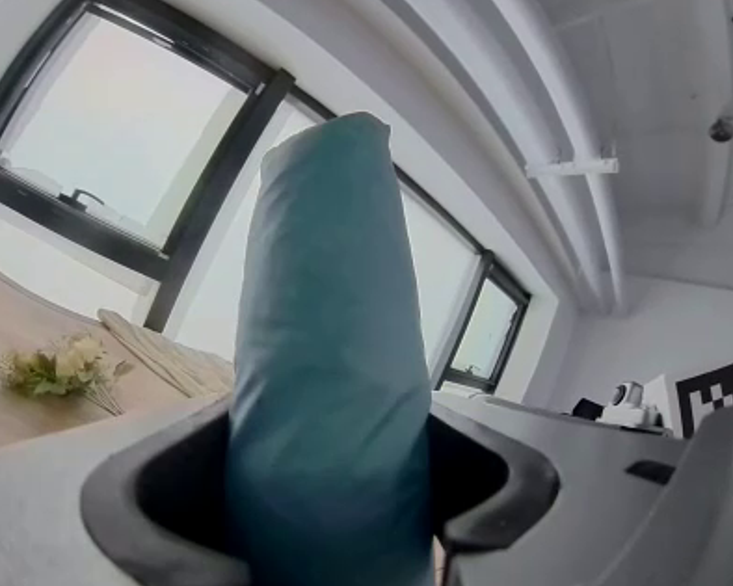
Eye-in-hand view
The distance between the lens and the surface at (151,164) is 30.4 inches.
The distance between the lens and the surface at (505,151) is 49.2 inches.
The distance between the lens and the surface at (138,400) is 15.6 inches.
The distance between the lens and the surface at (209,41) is 27.4 inches.
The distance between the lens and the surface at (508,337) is 98.7 inches.
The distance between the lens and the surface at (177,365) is 22.3 inches.
